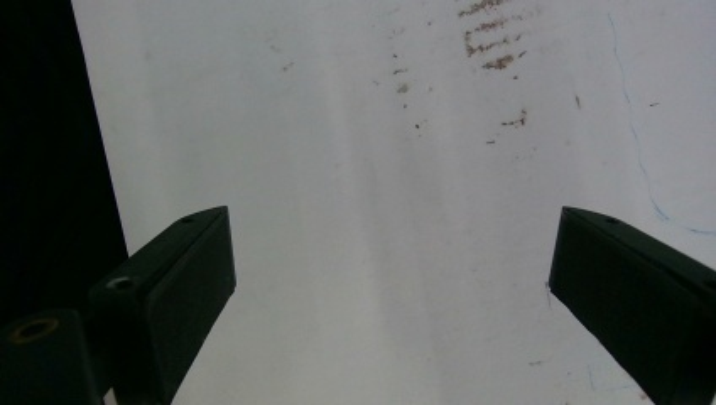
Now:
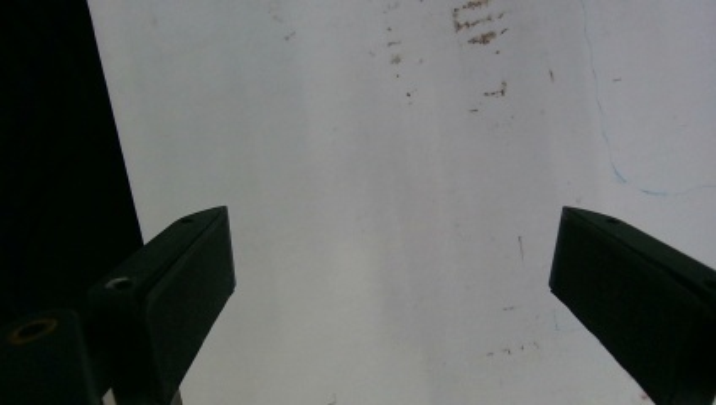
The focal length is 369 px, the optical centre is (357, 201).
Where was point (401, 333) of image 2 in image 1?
[413, 389]
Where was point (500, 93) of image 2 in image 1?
[520, 123]
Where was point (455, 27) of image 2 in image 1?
[467, 52]
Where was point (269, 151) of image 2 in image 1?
[267, 189]
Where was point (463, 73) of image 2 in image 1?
[478, 101]
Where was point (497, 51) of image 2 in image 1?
[515, 76]
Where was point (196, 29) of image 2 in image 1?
[190, 62]
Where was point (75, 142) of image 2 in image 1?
[68, 182]
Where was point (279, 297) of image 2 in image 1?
[279, 348]
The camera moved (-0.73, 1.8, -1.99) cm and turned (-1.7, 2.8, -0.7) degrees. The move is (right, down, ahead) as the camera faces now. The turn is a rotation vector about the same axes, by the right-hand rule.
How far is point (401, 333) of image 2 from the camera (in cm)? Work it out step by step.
In image 1: (413, 389)
Lens distortion: small
With the camera's turn undone = (413, 389) rotated by (1.7, -2.8, 0.7) degrees = (392, 375)
Disparity in y = 375 - 333 = 42 px
Pixels from centre = 375 - 201 = 174 px
Depth = (focal length · move down - pixels from centre · move ahead) / disparity = (369 · 1.8 - 174 · (-1.99)) / 42 = (664.2 - (-346.26)) / 42 = 1010.46 / 42 = 24.1 cm
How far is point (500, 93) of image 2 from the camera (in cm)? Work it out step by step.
In image 1: (520, 123)
Lens distortion: small
With the camera's turn undone = (520, 123) rotated by (1.7, -2.8, 0.7) degrees = (501, 115)
Disparity in y = 115 - 93 = 22 px
Pixels from centre = 115 - 201 = -86 px
Depth = (focal length · move down - pixels from centre · move ahead) / disparity = (369 · 1.8 - (-86) · (-1.99)) / 22 = (664.2 - 171.14) / 22 = 493.06 / 22 = 22.4 cm
